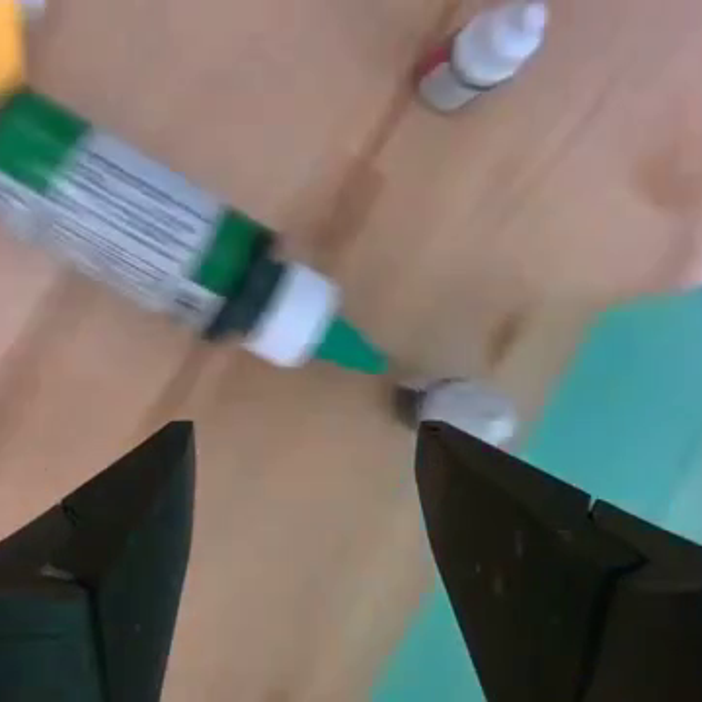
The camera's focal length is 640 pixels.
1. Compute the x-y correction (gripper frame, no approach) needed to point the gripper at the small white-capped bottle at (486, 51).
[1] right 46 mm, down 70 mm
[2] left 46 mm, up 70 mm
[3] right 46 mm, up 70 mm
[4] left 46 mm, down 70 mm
3
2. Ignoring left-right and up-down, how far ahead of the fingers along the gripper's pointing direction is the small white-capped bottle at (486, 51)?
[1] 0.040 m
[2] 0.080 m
2
